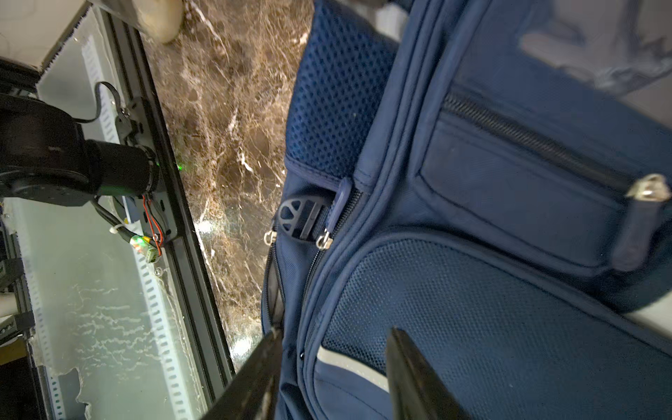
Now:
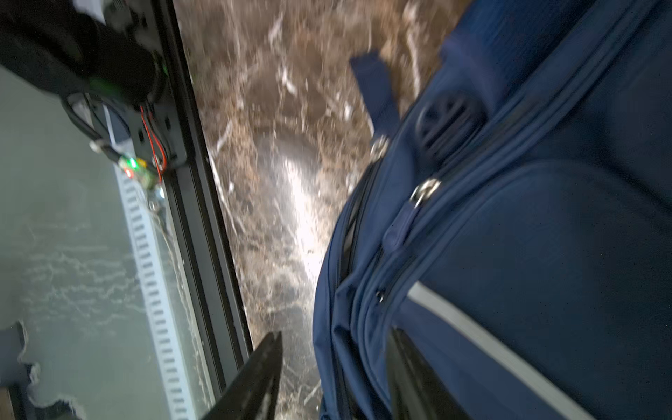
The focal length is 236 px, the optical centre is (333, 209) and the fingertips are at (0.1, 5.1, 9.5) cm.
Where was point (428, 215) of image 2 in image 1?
[316, 288]
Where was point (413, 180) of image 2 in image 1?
[303, 258]
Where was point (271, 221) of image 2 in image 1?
[244, 280]
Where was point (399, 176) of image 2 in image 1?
[290, 257]
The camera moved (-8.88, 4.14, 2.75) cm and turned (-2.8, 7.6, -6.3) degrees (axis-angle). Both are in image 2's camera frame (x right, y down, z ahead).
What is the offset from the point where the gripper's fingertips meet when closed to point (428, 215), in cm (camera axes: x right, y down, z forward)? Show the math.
Match in image 1: (316, 288)
Lens distortion: small
Without the rotation = (316, 288) rotated by (2.8, -7.6, 6.3) degrees = (277, 273)
Parallax in x = 277 - 428 = -151 px
Pixels from centre = 277 - 333 = -56 px
Depth = (focal length * move right - pixels from centre * move ahead) / parallax = (236 * (-8.88) - (-56) * 2.75) / (-151) = (-2095.68 - (-154)) / (-151) = -1941.68 / (-151) = 12.9 cm
Right of the camera = (x - centre x) * depth / focal length = (428 - 333) * 12.9 / 236 = 5.2 cm
Down from the camera = (y - centre y) * depth / focal length = (215 - 209) * 12.9 / 236 = 0.3 cm
From the fingertips = (right, down, depth) - fingertips = (5.2, 0.3, 12.9) - (0.1, 5.1, 9.5) = (5.1, -4.8, 3.4) cm
Would closing now pinch that exact spot? no
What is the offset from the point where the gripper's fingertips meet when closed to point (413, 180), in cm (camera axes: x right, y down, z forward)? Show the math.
Match in image 1: (303, 258)
Lens distortion: small
Without the rotation = (303, 258) rotated by (2.8, -7.6, 6.3) degrees = (266, 242)
Parallax in x = 266 - 413 = -147 px
Pixels from centre = 266 - 333 = -67 px
Depth = (focal length * move right - pixels from centre * move ahead) / parallax = (236 * (-8.88) - (-67) * 2.75) / (-147) = (-2095.68 - (-184.25)) / (-147) = -1911.43 / (-147) = 13.0 cm
Right of the camera = (x - centre x) * depth / focal length = (413 - 333) * 13.0 / 236 = 4.4 cm
Down from the camera = (y - centre y) * depth / focal length = (180 - 209) * 13.0 / 236 = -1.6 cm
From the fingertips = (right, down, depth) - fingertips = (4.4, -1.6, 13.0) - (0.1, 5.1, 9.5) = (4.3, -6.7, 3.5) cm
Would closing now pinch that exact spot? no
